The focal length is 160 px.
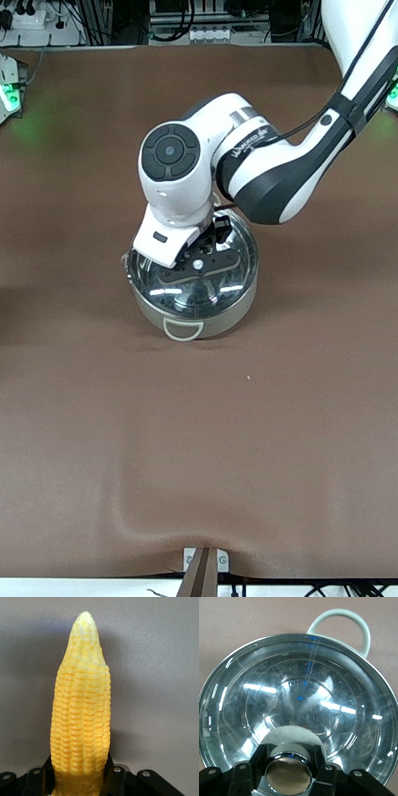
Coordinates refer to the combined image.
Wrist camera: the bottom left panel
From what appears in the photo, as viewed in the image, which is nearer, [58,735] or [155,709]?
[58,735]

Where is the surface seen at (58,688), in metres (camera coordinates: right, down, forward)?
(-0.029, -0.005, 0.112)

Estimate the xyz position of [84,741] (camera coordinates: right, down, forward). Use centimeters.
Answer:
(-1.1, 3.2, 11.2)

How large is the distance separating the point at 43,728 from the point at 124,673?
93mm

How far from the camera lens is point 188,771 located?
6.62 inches

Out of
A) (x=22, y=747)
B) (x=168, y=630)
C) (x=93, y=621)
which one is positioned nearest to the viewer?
(x=93, y=621)

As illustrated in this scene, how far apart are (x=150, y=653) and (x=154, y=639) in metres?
0.011

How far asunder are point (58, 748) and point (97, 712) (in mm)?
39

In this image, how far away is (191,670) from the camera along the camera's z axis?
14.0cm

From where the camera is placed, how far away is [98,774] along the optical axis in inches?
4.71

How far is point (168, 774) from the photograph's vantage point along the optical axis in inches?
6.65

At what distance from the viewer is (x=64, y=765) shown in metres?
0.115

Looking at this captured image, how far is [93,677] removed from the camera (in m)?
0.107

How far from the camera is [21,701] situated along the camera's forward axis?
146 mm

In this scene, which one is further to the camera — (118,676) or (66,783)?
(118,676)

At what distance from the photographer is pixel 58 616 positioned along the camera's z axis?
0.127m

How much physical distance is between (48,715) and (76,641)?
0.253 feet
